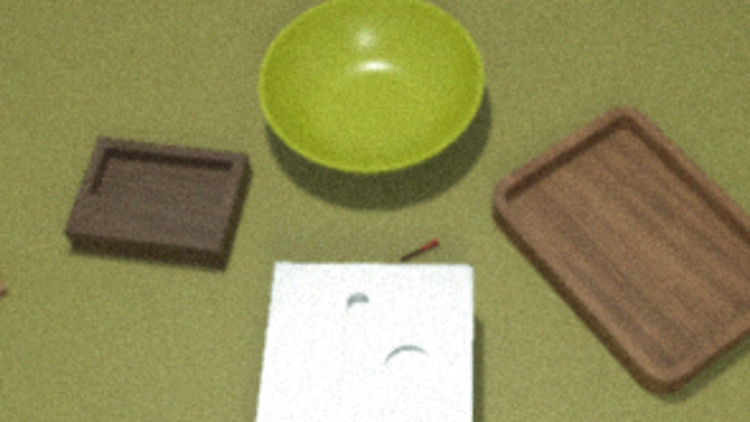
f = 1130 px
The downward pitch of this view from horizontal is 58°.
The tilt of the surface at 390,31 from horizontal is 51°.
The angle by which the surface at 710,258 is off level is 0°.
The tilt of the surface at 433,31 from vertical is 31°.
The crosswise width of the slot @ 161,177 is 36 mm.
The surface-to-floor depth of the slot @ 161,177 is 12 mm.
